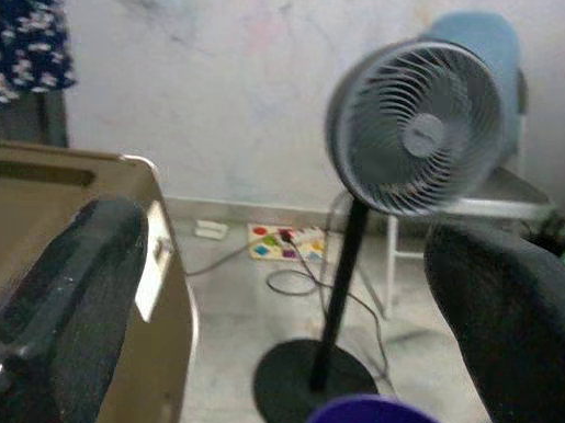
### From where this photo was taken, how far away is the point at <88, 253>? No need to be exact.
3 inches.

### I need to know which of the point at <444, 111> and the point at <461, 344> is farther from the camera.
The point at <444, 111>.

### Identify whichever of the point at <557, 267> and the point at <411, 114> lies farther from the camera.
The point at <411, 114>.

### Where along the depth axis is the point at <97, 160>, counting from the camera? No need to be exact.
14 inches.

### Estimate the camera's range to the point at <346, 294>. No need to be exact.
35 inches.

